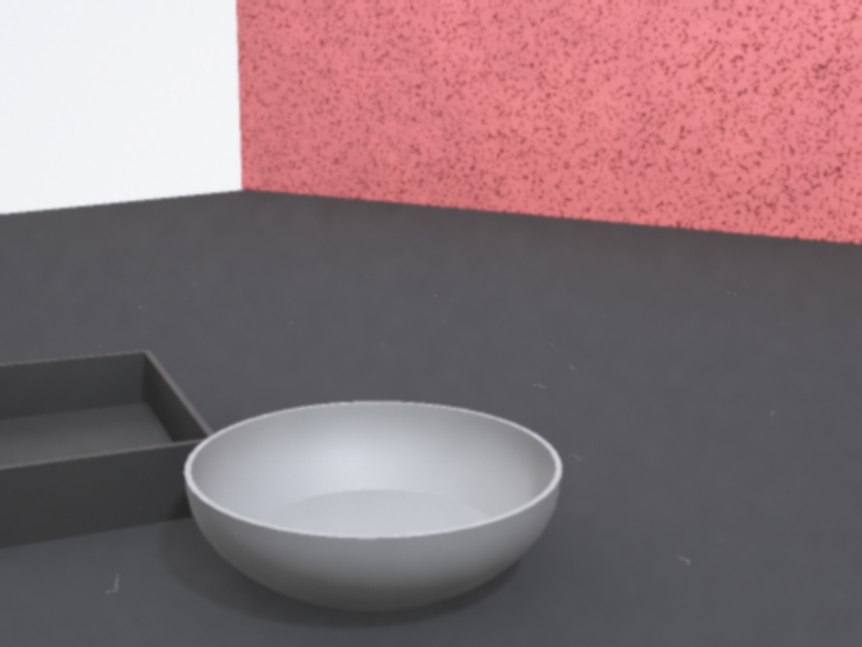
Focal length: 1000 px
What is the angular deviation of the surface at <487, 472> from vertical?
approx. 34°
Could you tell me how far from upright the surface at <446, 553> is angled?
approx. 9°
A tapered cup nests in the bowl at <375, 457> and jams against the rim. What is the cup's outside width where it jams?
approx. 9.3 cm
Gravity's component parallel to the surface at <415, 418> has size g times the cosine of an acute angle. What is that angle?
approx. 7°
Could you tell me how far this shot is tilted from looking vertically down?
approx. 77°
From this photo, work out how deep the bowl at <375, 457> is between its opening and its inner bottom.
approx. 2.3 cm
